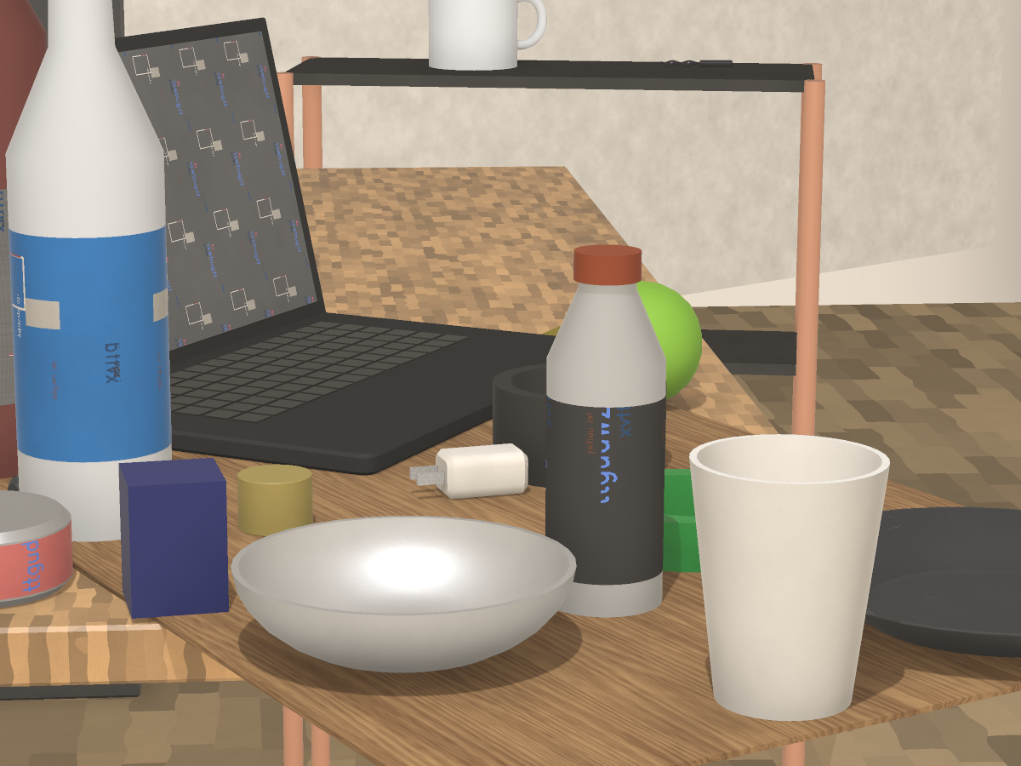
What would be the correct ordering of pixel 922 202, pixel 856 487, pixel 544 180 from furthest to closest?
pixel 922 202 → pixel 544 180 → pixel 856 487

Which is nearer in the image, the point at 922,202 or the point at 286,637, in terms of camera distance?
the point at 286,637

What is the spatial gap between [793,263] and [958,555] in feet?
16.853

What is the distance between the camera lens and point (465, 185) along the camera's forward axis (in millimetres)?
2432

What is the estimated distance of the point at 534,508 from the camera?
4.315ft

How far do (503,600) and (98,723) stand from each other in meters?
2.214

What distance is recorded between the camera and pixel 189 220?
162.4 cm

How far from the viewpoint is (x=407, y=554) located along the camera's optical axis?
1155mm

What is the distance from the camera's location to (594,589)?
1138mm

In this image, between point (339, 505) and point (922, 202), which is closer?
point (339, 505)

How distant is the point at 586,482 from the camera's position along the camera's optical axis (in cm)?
112.8

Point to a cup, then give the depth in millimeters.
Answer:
(786,568), 991 millimeters

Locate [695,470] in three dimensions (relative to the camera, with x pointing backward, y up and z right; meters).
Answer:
(-1.008, -0.034, 0.073)

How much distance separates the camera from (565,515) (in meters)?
1.137

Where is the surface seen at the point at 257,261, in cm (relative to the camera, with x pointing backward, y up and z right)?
(-168.8, 8.0, -16.6)

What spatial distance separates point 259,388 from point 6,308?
0.694 feet

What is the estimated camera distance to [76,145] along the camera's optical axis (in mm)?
1214

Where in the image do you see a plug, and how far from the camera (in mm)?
(476, 471), 1327 mm

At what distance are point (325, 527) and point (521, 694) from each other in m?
0.149
